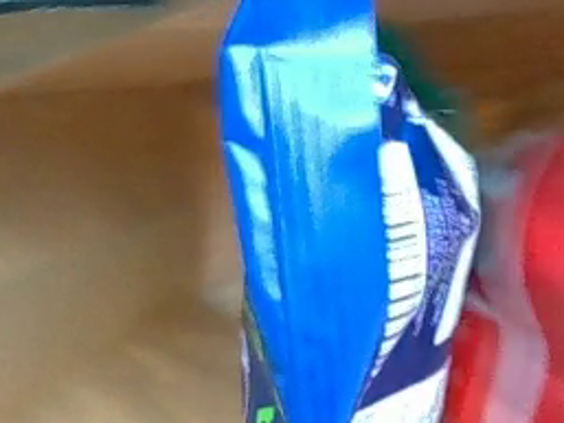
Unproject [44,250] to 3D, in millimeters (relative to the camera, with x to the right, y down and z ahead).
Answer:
(-71, 12, 264)

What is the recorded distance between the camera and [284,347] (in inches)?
4.06

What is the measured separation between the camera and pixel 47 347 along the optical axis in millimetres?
267

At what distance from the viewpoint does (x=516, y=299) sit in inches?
8.38

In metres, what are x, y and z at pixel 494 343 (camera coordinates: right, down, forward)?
(0.055, 0.034, 0.219)

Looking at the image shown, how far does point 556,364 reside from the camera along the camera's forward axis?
7.98 inches

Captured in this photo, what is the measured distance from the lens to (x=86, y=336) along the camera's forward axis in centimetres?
28.5

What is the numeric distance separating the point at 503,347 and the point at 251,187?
0.438ft

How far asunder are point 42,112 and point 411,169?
0.517 feet

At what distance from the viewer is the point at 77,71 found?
0.844 ft

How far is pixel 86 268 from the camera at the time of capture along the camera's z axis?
0.28 m

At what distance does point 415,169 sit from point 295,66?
4.7cm

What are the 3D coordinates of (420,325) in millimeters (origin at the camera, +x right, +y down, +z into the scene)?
(23, 19, 145)

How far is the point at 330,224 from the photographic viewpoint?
0.10 metres

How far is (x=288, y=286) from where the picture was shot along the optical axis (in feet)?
0.34
